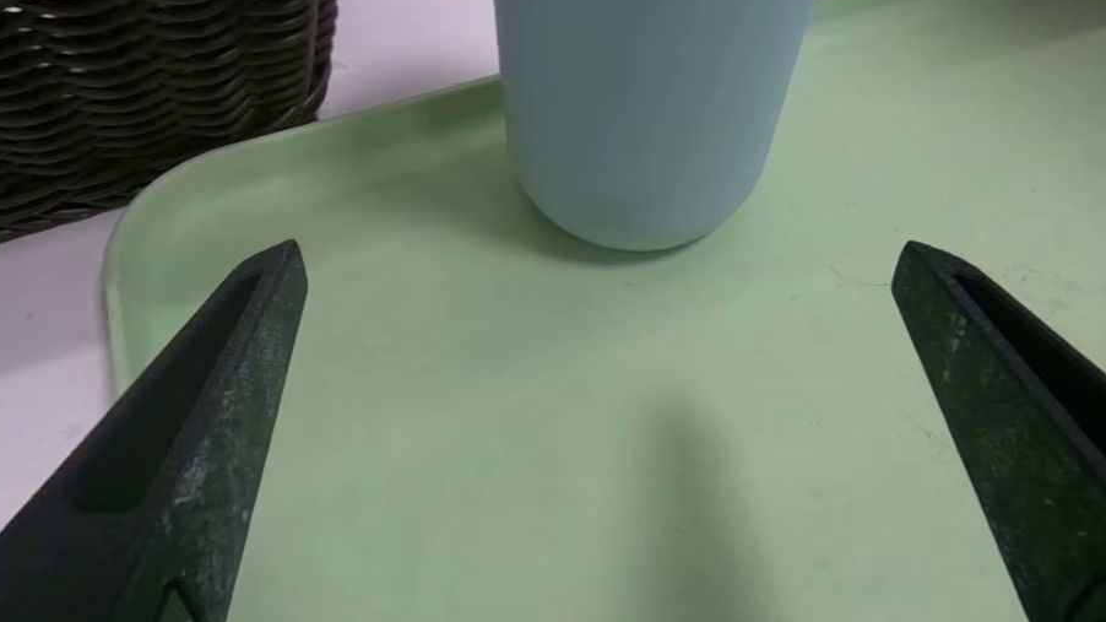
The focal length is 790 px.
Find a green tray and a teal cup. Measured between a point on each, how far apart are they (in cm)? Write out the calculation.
Green tray: pixel (1041, 155), depth ≈ 23.0 cm
Teal cup: pixel (655, 34), depth ≈ 14.7 cm
Offset in the image plane ≈ 12.7 cm
Depth offset = 23.0 − 14.7 = 8.3 cm
Straight-line distance = √(offset in the image plane² + depth offset²) = √(12.7² + 8.3²) = 15.2 cm
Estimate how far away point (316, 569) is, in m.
0.162
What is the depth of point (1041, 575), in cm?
8.7
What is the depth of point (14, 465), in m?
0.181
